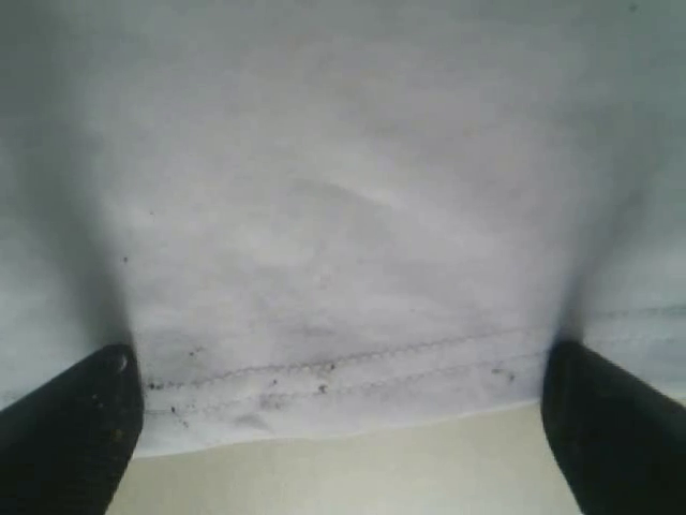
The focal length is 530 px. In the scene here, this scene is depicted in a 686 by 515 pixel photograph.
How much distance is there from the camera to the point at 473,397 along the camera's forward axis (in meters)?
0.12

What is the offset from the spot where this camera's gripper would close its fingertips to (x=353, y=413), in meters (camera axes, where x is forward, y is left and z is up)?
(0.006, -0.001, -0.008)

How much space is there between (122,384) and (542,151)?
99 mm

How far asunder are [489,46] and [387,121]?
2.3cm

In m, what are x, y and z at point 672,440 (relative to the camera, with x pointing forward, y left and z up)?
(0.081, -0.050, -0.031)

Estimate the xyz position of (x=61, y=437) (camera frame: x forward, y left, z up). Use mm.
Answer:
(91, 48, -34)

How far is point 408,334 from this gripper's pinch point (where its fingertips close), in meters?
0.02

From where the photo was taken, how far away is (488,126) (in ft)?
0.34

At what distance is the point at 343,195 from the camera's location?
110 mm

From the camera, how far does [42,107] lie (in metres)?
0.11

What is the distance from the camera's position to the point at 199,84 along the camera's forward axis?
0.341ft

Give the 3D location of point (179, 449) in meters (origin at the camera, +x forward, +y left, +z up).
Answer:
(0.130, 0.039, -0.052)

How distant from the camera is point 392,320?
0.390 feet

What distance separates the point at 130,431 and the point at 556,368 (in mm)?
95

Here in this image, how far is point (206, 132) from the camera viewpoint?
10.7 cm

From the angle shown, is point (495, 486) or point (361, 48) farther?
point (495, 486)

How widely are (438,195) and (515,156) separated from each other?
1.7cm

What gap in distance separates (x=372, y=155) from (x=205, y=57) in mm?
37

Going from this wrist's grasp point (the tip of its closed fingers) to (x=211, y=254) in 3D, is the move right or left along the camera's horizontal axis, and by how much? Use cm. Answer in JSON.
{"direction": "left", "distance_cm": 3.0}

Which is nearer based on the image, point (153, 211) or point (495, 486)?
point (153, 211)

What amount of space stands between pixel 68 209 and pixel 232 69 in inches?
1.82

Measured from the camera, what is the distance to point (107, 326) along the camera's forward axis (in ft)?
0.40

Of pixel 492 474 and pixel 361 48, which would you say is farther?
pixel 492 474

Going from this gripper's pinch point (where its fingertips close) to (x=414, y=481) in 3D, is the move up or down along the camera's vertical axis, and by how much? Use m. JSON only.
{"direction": "down", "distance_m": 0.027}

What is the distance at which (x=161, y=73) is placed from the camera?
10.3cm
